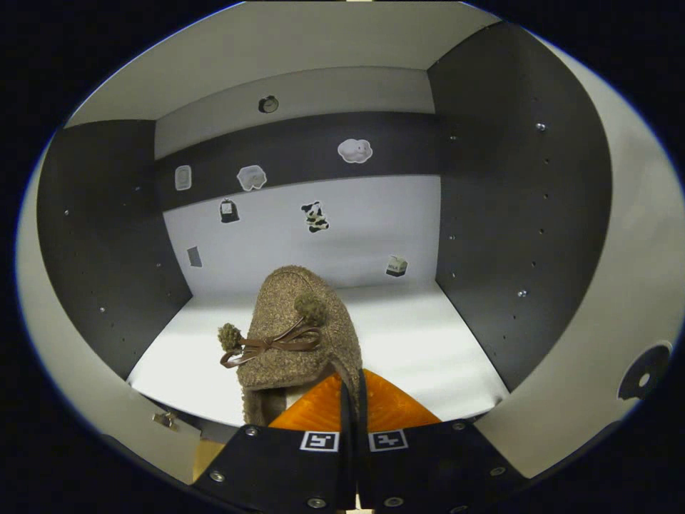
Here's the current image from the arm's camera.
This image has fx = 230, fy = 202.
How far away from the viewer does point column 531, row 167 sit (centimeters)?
I'd estimate 12.5 centimeters.
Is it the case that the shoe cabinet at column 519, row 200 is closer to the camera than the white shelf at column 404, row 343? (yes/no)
Yes.
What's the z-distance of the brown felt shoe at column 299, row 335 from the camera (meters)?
The brown felt shoe at column 299, row 335 sits about 0.143 meters away.
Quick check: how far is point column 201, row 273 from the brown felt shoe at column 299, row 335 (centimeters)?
I'd say 37.7 centimeters.
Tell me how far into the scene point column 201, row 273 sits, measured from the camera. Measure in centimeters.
About 41.0 centimeters from the camera.
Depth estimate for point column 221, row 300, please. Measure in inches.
Maybe 16.5 inches.
